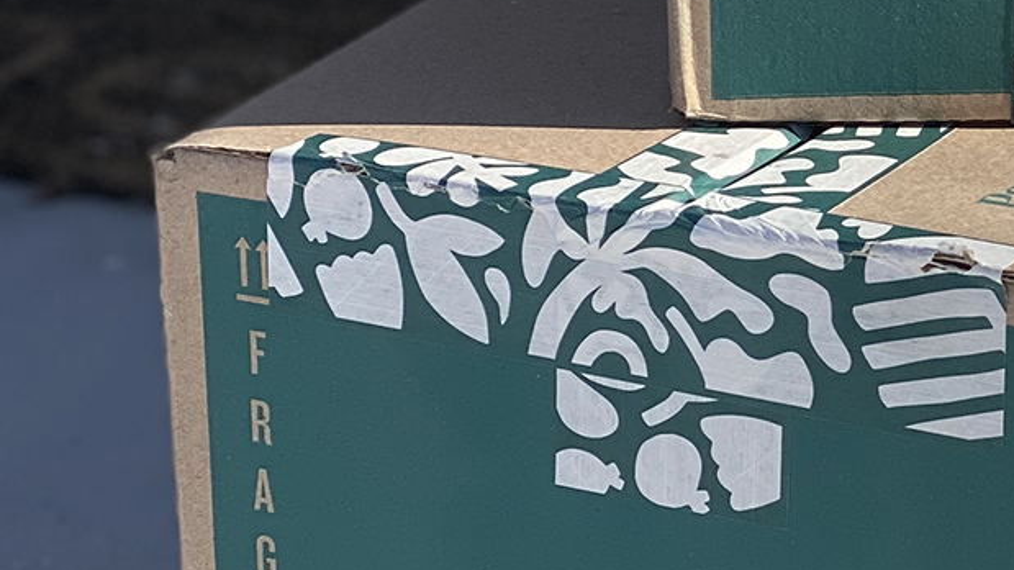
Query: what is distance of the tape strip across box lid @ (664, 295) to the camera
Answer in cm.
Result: 128.7 centimeters, roughly.
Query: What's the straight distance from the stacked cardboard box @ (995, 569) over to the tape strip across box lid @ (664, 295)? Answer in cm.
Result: The distance is about 11.8 centimeters.
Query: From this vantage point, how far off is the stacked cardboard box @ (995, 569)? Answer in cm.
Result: Roughly 127.8 centimeters from the viewpoint.
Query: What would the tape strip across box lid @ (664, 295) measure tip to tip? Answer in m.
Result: 0.208 meters end to end.
